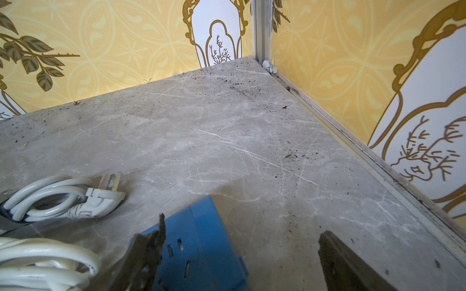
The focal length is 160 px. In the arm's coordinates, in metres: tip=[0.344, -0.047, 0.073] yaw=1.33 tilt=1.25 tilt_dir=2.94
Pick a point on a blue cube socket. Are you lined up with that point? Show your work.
Blue cube socket: at (201, 239)
Where the gripper would land if lowered vertically: (246, 266)
Offset right in the picture: about -0.023 m
Offset up in the picture: about 0.002 m
Picture right, in the arm's axes = (cos(yaw), sin(yaw)) = (cos(1.33), sin(1.33)) = (0.238, 0.971)
Picture up, in the arm's axes = (-sin(yaw), cos(yaw)) = (-0.971, 0.238)
Move = offset right * picture right + offset up * picture up = -0.023 * (0.238, 0.971) + 0.002 * (-0.971, 0.238) = (-0.007, -0.022) m
Target = tip + move = (0.344, -0.047) + (-0.007, -0.022) = (0.337, -0.069) m
Length of the move = sqrt((-0.007)^2 + (-0.022)^2) = 0.023 m
Lined up (within 0.02 m)? 0.023 >= 0.02, so no
